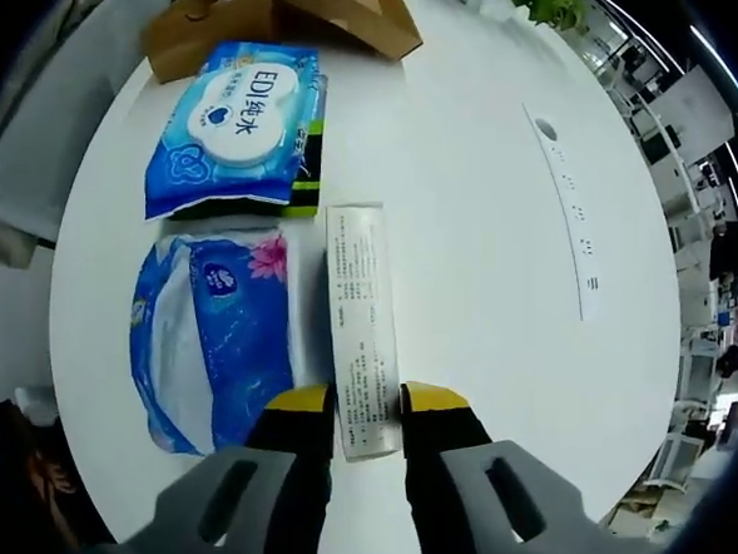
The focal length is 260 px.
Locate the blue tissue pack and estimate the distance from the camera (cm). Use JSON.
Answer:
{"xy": [213, 336], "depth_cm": 10.2}

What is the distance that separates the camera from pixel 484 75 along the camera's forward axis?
0.847 ft

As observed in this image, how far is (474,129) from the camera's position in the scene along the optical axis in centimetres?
22.6

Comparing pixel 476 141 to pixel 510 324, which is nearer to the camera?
pixel 510 324

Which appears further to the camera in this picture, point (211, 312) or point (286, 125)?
point (286, 125)

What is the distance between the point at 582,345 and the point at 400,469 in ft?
0.714

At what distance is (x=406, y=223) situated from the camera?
0.191 meters

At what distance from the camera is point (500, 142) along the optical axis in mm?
231

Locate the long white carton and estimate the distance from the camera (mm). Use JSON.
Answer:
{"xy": [363, 330], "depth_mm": 116}

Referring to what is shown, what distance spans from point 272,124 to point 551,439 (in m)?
0.366

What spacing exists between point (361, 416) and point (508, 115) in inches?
13.39

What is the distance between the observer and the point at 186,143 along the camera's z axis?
0.125 metres

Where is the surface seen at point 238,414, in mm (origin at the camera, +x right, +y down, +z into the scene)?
(-59, 63, 98)

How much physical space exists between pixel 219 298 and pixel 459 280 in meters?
0.160

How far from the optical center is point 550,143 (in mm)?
253

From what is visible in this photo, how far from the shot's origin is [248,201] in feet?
0.419

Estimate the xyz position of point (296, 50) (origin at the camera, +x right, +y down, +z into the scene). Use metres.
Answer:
(-0.065, -0.203, 0.165)

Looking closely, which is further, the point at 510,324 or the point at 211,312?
the point at 510,324

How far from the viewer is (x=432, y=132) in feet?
0.704

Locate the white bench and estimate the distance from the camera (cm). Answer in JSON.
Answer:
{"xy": [491, 223], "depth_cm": 20.6}
